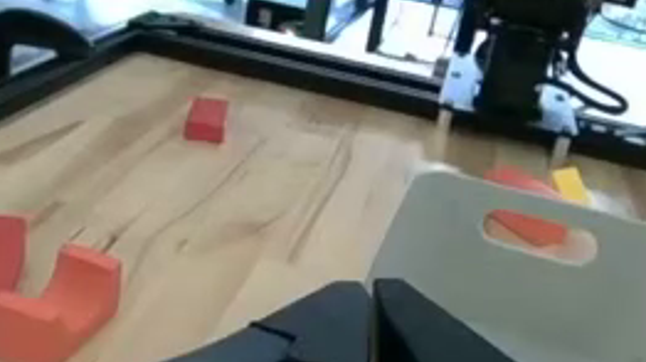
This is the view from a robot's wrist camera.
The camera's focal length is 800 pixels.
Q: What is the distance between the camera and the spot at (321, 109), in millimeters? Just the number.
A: 724
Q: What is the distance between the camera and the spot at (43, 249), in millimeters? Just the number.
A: 430
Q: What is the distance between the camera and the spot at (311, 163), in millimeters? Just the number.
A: 607
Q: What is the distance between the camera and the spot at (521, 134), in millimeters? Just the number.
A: 730
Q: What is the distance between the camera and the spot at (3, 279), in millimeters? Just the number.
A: 382
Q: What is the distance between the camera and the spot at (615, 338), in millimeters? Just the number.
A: 414
